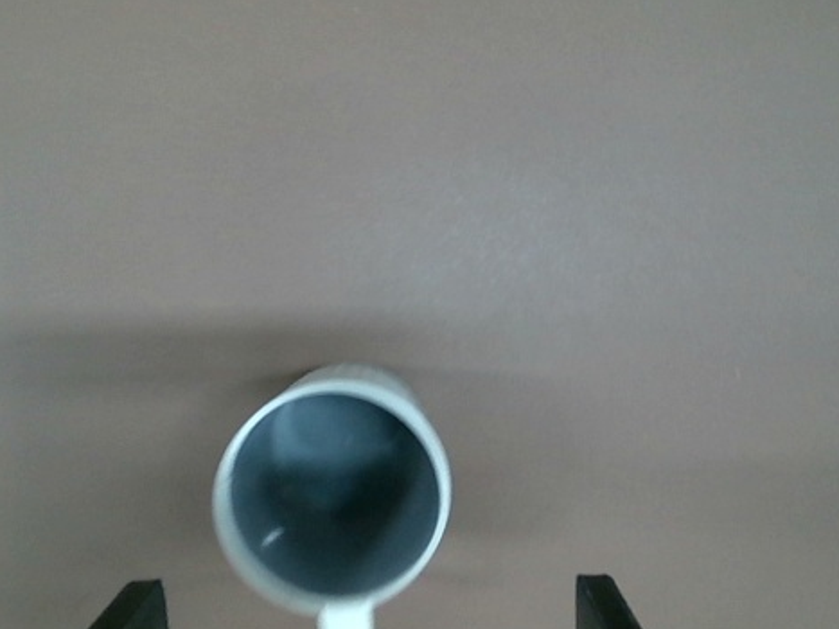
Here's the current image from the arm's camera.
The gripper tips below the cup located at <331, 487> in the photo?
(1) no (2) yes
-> (2) yes
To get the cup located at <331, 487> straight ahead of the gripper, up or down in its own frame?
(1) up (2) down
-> (2) down
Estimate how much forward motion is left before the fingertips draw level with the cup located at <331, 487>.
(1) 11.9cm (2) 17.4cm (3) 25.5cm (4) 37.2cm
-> (2) 17.4cm
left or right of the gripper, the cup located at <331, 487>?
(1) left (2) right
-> (1) left
